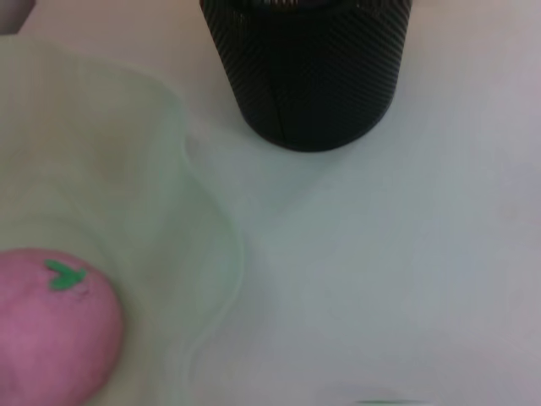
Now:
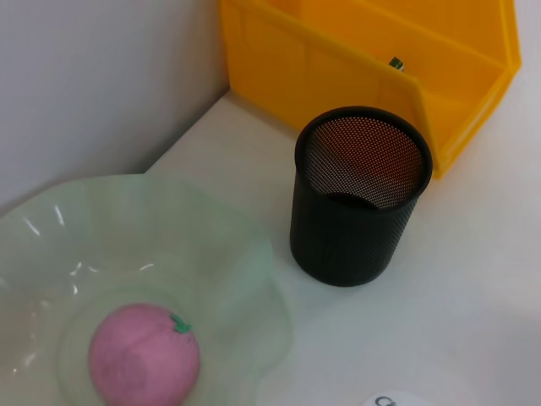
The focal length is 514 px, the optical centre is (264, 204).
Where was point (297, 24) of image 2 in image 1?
out of view
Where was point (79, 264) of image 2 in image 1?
out of view
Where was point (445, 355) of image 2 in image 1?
[501, 220]
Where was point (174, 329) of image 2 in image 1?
[50, 287]
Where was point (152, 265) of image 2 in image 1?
[43, 180]
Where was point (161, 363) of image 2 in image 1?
[33, 347]
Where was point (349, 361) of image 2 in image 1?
[353, 260]
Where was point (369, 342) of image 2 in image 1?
[380, 224]
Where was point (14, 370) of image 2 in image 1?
out of view
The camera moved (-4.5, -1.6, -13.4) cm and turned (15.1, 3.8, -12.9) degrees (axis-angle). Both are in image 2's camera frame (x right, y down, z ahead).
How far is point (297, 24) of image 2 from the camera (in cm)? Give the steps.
Same point in image 1: out of view, so can't triangulate
Depth ≈ 35.6 cm
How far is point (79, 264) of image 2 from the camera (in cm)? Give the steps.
Same point in image 1: out of view, so can't triangulate
Depth ≈ 37.0 cm
